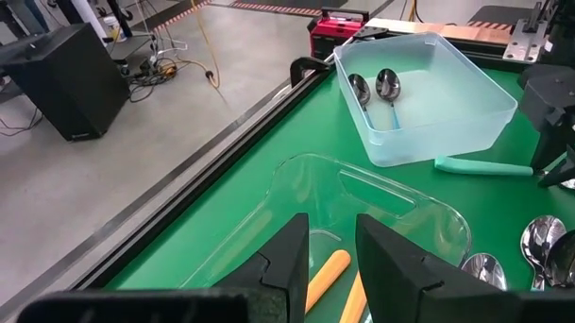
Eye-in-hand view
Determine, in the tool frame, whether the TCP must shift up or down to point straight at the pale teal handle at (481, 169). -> down
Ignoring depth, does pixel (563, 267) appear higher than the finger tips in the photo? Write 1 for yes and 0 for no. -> 0
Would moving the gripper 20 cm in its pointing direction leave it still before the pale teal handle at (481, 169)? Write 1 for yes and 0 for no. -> 1
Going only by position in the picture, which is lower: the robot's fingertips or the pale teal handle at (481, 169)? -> the robot's fingertips
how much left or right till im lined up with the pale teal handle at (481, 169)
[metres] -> right 0.207 m
